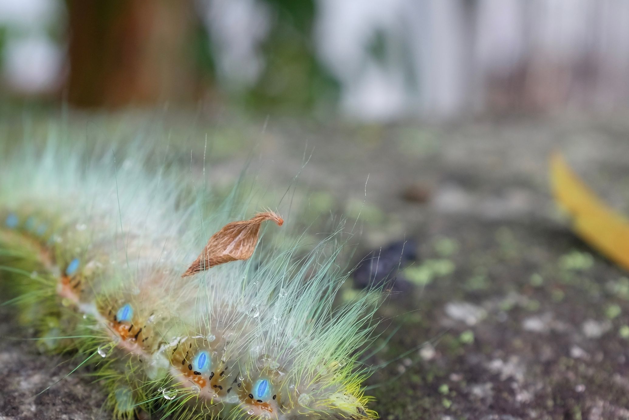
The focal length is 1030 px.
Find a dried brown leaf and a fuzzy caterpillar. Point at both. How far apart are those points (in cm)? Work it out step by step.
Dried brown leaf: pixel (232, 242), depth ≈ 13.5 cm
Fuzzy caterpillar: pixel (173, 322), depth ≈ 13.9 cm
Difference across the image ≈ 1.3 cm
Depth difference = 13.9 - 13.5 = 0.4 cm
Distance = √(difference across the image² + depth difference²) = √(1.3² + 0.4²) = 1.4 cm
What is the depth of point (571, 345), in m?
0.161
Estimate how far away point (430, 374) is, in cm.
15.2
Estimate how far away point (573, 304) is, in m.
0.174
